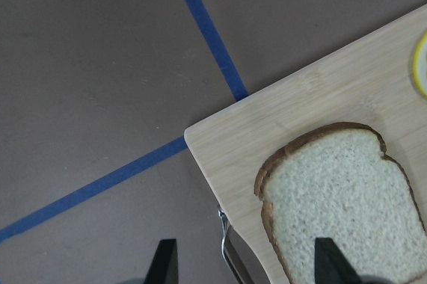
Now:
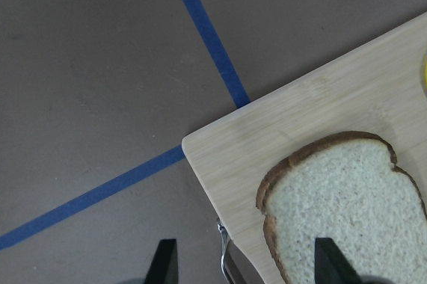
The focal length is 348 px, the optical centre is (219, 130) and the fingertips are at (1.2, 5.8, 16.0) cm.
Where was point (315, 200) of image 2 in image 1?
[310, 187]
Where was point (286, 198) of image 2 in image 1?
[282, 185]
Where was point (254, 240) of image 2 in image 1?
[253, 225]
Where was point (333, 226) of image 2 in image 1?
[327, 212]
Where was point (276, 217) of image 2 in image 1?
[273, 203]
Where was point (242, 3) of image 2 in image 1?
[241, 2]
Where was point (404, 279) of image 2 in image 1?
[394, 262]
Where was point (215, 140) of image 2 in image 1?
[216, 130]
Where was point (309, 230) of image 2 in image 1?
[304, 215]
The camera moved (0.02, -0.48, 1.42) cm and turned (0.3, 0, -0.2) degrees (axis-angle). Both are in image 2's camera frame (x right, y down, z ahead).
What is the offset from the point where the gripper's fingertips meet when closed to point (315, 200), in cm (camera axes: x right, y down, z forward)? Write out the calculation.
Same point in image 1: (310, 187)
Lens distortion: small
With the camera's turn undone = (310, 187) rotated by (-0.3, 0, 0.2) degrees = (310, 189)
Parallax in y = 189 - 200 = -11 px
Pixels from centre = 189 - 130 = 59 px
Depth = (focal length * move down - pixels from centre * move ahead) / parallax = (348 * (-0.48) - 59 * 1.42) / (-11) = (-167.04 - 83.78) / (-11) = -250.82 / (-11) = 22.8 cm
Right of the camera = (x - centre x) * depth / focal length = (315 - 219) * 22.8 / 348 = 6.3 cm
Down from the camera = (y - centre y) * depth / focal length = (200 - 130) * 22.8 / 348 = 4.6 cm
Offset = (right, down, depth) - fingertips = (6.3, 4.6, 22.8) - (1.2, 5.8, 16.0) = (5.1, -1.2, 6.8) cm
Between the fingers? no
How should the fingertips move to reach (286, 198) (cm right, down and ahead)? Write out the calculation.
Same point in image 1: (282, 185)
Lens distortion: small
With the camera's turn undone = (282, 185) rotated by (-0.3, 0, 0.2) degrees = (282, 187)
Parallax in y = 187 - 198 = -11 px
Pixels from centre = 187 - 130 = 57 px
Depth = (focal length * move down - pixels from centre * move ahead) / parallax = (348 * (-0.48) - 57 * 1.42) / (-11) = (-167.04 - 80.94) / (-11) = -247.98 / (-11) = 22.5 cm
Right of the camera = (x - centre x) * depth / focal length = (286 - 219) * 22.5 / 348 = 4.3 cm
Down from the camera = (y - centre y) * depth / focal length = (198 - 130) * 22.5 / 348 = 4.4 cm
Offset = (right, down, depth) - fingertips = (4.3, 4.4, 22.5) - (1.2, 5.8, 16.0) = (3.1, -1.4, 6.5) cm
Between the fingers? no
